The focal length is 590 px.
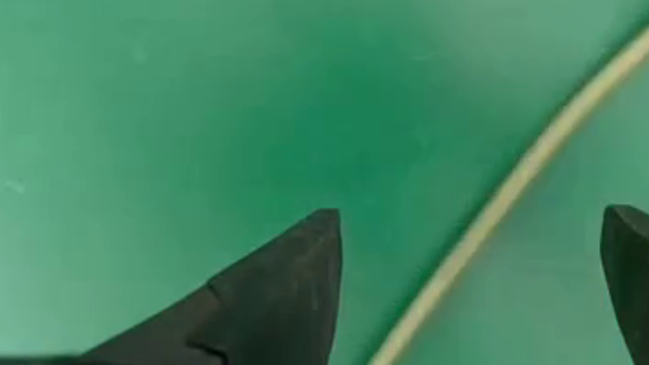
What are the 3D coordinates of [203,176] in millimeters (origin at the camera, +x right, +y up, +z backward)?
(-25, 2, -129)

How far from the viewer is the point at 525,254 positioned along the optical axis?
132 mm

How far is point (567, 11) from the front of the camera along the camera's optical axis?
11.8cm

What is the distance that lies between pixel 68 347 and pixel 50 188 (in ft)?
0.12

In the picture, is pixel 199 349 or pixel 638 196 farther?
pixel 638 196

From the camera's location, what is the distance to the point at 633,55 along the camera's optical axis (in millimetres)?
118

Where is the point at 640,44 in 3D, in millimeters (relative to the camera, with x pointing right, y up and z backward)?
(67, 29, -117)

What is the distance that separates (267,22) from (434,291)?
0.07 m

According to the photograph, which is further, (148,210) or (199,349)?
(148,210)

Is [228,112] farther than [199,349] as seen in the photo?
Yes

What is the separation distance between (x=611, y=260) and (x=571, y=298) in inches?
1.57

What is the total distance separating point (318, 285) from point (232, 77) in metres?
0.05

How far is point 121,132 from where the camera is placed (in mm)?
128

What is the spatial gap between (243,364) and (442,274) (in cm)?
7.7

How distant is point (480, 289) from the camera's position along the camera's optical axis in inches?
5.28

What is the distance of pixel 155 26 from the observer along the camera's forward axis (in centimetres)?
12.2

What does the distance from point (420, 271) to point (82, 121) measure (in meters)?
0.08

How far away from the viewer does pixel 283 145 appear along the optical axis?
127mm

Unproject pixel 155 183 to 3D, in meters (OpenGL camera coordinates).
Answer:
(-0.035, 0.000, -0.130)

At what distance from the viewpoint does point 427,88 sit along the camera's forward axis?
0.403 ft

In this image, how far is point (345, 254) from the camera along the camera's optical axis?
13.2 cm
